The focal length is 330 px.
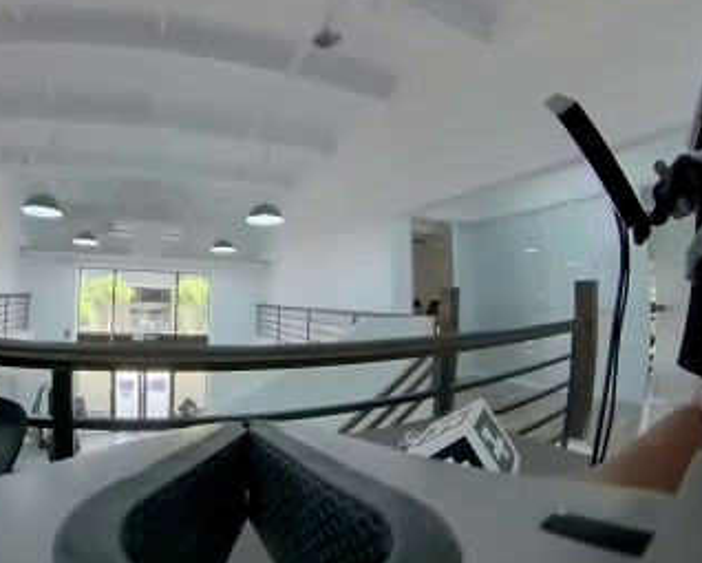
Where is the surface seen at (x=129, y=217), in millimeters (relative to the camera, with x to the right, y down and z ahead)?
(-4295, -1256, 5524)

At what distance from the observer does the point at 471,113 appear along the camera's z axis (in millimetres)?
3229

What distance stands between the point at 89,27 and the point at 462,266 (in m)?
5.914

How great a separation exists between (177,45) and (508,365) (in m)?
5.796

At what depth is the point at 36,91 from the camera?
2.644 meters

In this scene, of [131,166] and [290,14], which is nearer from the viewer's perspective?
[290,14]

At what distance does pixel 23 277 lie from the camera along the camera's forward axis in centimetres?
454.9

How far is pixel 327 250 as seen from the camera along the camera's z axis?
5747 mm

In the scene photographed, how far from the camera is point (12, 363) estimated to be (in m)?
0.547

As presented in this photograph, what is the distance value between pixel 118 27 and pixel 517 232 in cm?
572.8

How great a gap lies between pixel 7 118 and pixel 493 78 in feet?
19.247

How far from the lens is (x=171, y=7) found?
7.266 ft

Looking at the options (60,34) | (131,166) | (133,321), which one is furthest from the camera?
(133,321)

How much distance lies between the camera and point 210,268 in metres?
6.597

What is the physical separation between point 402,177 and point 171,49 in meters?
2.987

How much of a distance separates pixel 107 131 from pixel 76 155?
96.1 centimetres

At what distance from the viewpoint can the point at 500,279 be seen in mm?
5265

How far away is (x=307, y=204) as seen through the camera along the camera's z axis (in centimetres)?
585.5

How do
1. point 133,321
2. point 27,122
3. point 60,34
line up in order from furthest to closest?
point 133,321, point 27,122, point 60,34

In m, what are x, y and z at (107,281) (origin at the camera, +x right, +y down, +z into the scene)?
(-4.843, 0.066, 5.561)

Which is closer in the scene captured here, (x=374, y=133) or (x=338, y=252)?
(x=374, y=133)

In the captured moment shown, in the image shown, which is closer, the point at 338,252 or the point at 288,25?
the point at 288,25

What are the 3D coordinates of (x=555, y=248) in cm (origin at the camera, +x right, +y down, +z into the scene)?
(284.3, -41.4, 459.9)
